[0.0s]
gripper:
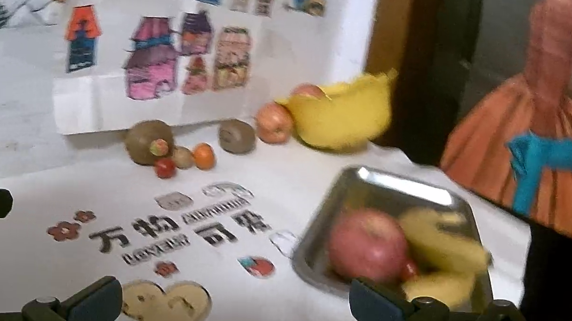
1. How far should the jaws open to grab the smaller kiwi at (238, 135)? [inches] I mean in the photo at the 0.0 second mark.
2.2 inches wide.
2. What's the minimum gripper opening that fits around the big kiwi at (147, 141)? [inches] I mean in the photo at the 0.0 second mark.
2.5 inches, roughly.
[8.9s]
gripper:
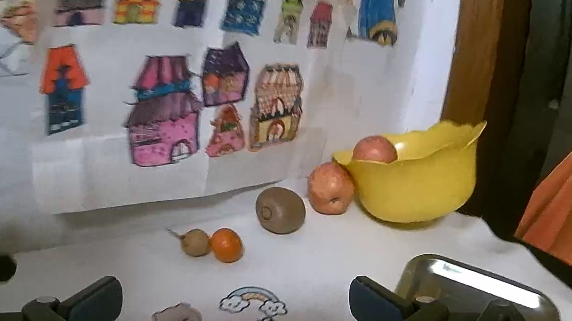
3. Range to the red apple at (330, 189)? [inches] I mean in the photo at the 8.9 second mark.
I'd estimate 17.1 inches.
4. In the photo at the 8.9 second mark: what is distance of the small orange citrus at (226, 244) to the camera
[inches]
Around 13.4 inches.
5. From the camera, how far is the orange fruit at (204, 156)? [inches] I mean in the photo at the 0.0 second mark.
That's 17.7 inches.
